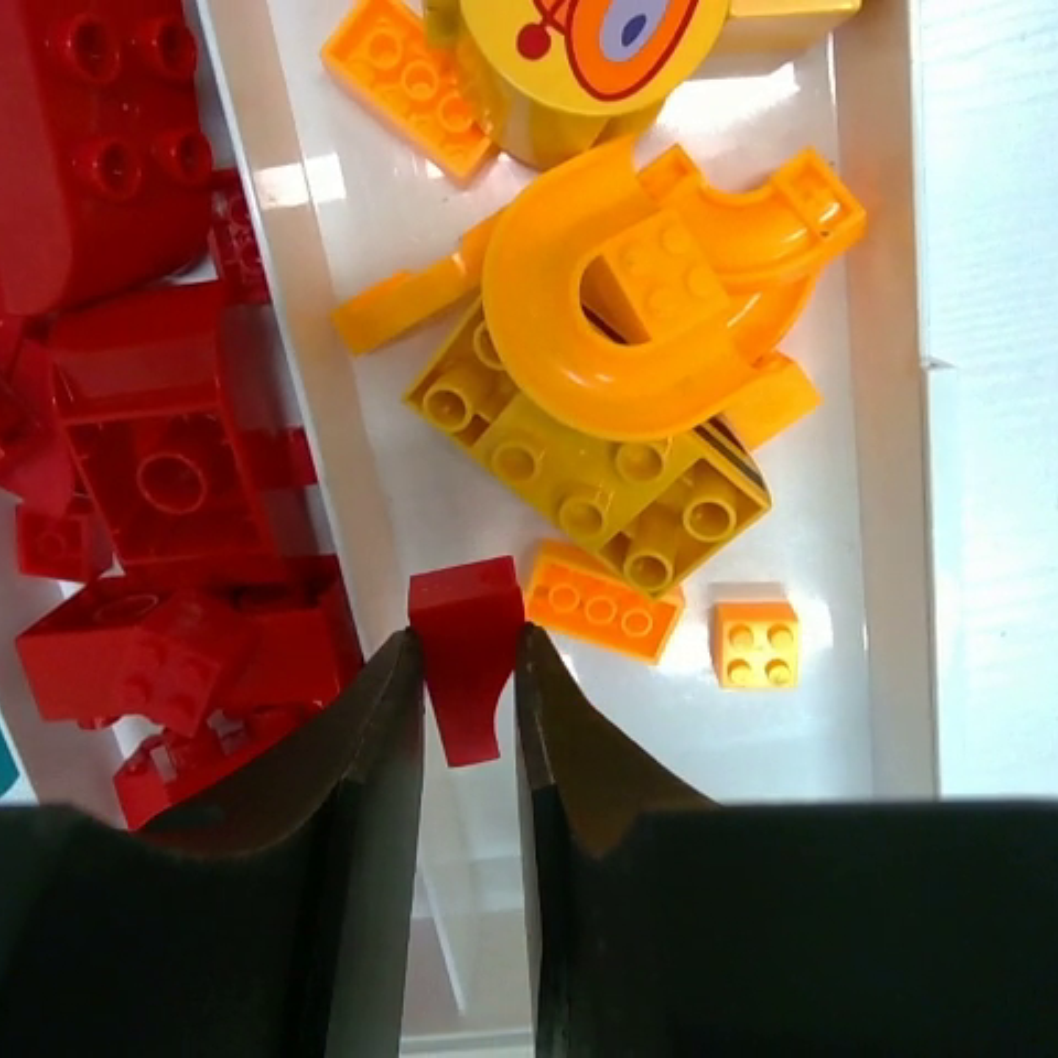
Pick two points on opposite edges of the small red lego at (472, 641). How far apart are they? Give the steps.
Physical span: about 3.4 cm
Edges: (456, 568), (498, 753)
Span in the image = sqrt((498 - 456)^2 + (753 - 568)^2) = 190 px
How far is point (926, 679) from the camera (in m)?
0.157
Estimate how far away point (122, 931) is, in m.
0.034
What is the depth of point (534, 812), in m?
0.073
